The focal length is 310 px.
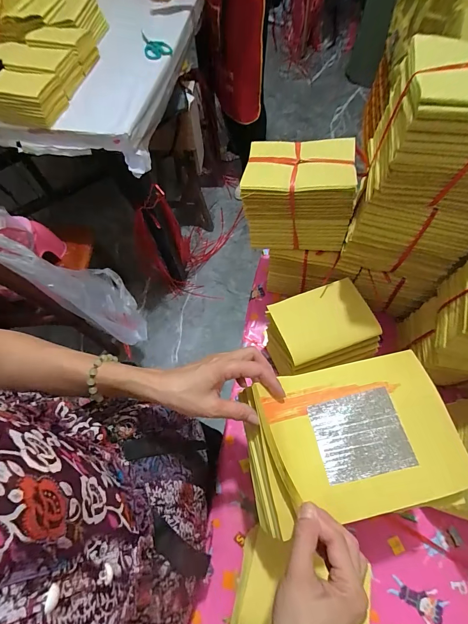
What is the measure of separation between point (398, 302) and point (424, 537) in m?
0.390

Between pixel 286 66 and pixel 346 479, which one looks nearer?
pixel 346 479

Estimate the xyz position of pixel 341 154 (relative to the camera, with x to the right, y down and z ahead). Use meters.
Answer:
(0.165, -0.242, 0.478)

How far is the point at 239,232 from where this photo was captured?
1698 millimetres

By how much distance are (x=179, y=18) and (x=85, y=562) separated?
1490 mm

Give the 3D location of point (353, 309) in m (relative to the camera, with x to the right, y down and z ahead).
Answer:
(0.202, -0.004, 0.526)

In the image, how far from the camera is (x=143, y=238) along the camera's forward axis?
4.654 feet

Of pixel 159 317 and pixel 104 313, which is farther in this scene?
pixel 159 317

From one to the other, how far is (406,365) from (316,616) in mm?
275

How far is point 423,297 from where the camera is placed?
1.826ft

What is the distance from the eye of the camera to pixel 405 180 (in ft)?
1.228

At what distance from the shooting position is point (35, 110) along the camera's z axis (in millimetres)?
843

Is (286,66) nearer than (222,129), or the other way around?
(222,129)

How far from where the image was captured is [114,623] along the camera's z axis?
0.233m

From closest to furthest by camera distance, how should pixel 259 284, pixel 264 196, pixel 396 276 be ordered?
pixel 264 196
pixel 396 276
pixel 259 284

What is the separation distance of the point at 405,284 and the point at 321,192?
0.237 m

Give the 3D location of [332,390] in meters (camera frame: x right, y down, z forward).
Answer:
(0.121, 0.097, 0.384)

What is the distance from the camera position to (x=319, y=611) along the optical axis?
0.254m

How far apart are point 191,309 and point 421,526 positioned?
1.209 meters

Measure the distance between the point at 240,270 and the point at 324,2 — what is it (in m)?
1.789

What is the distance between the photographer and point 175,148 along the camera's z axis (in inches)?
52.32

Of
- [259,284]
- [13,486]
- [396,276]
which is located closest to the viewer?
[13,486]

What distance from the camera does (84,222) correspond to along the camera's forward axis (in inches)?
63.21
